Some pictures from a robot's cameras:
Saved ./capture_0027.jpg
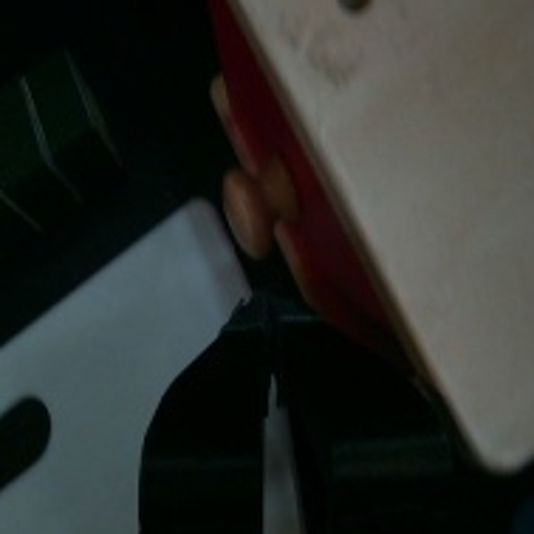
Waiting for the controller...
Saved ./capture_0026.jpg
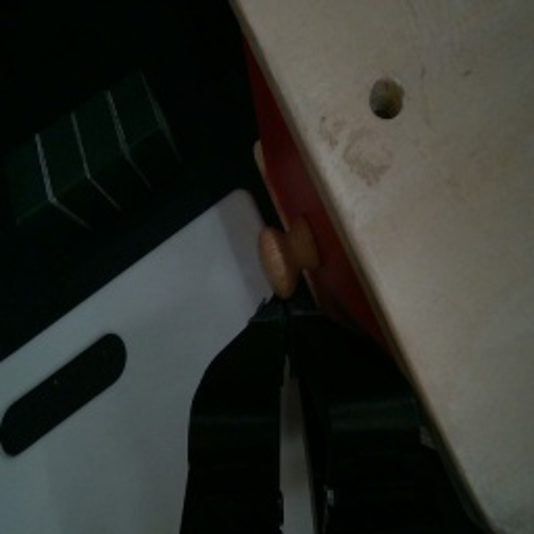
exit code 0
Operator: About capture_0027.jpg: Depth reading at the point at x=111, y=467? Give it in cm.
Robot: About 16.2 cm.
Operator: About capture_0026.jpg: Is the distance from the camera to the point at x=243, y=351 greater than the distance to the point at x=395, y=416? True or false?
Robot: True.
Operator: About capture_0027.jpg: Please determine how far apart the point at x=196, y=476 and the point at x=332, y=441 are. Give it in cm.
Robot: About 2.3 cm.
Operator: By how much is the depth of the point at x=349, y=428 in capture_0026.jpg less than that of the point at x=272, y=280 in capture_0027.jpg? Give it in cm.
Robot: 10.3 cm.
